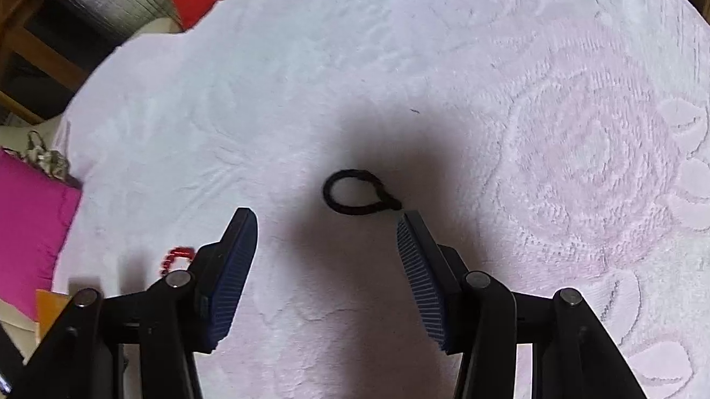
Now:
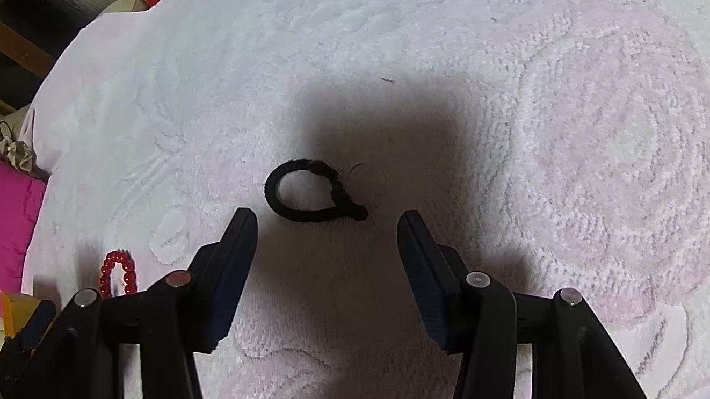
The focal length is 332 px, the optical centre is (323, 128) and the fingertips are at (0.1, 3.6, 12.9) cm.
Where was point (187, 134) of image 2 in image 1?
[249, 150]
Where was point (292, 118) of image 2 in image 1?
[342, 138]
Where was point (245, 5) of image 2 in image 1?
[293, 41]
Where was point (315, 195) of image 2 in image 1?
[362, 195]
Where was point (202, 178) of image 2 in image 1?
[266, 185]
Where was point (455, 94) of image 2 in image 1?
[463, 122]
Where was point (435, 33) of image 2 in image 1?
[449, 75]
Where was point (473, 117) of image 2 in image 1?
[475, 138]
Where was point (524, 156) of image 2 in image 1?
[509, 164]
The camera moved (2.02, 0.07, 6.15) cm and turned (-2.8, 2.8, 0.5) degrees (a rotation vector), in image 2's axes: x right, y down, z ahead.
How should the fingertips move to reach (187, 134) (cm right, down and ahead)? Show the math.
Match in image 1: (249, 150)
Lens distortion: too large to triangulate
Estimated depth ≈ 23.5 cm
Right of the camera ≈ -10.2 cm
Down from the camera ≈ 0.4 cm
Offset = (right, down, depth) - fingertips = (-10.2, 0.4, 23.5) - (0.1, 3.6, 12.9) = (-10.3, -3.2, 10.6) cm
If I closed now, would that point be between the fingertips? no
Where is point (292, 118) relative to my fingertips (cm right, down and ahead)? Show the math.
Match in image 1: (342, 138)
Lens distortion: small
With the camera's turn undone = (342, 138) rotated by (2.8, -2.8, -0.5) degrees = (326, 122)
Parallax in x = 326 - 292 = 34 px
Pixels from centre = 326 - 323 = 3 px
Depth = (focal length * move right - pixels from centre * move ahead) / parallax = (332 * 2.02 - 3 * 6.15) / 34 = (670.64 - 18.45) / 34 = 652.19 / 34 = 19.2 cm
Right of the camera = (x - centre x) * depth / focal length = (292 - 323) * 19.2 / 332 = -1.8 cm
Down from the camera = (y - centre y) * depth / focal length = (118 - 128) * 19.2 / 332 = -0.6 cm
Offset = (right, down, depth) - fingertips = (-1.8, -0.6, 19.2) - (0.1, 3.6, 12.9) = (-1.9, -4.2, 6.3) cm
If I closed now, would that point be between the fingertips? no
